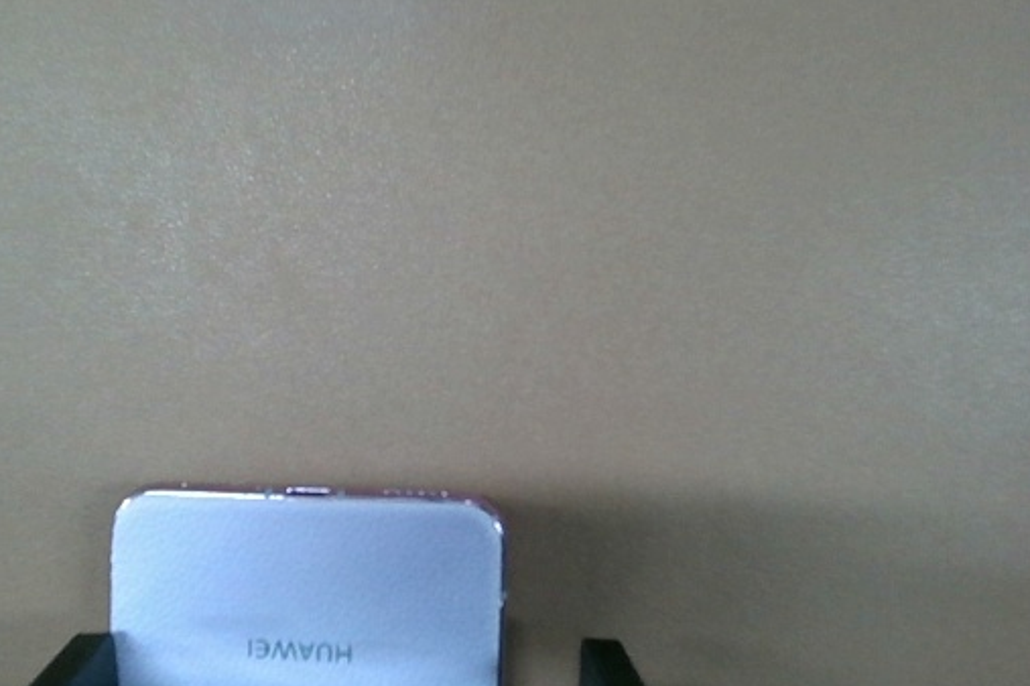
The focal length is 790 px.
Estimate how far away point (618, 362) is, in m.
0.164
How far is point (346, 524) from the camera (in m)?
0.144
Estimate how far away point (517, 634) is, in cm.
16.4
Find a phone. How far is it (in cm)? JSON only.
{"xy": [309, 632], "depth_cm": 14.4}
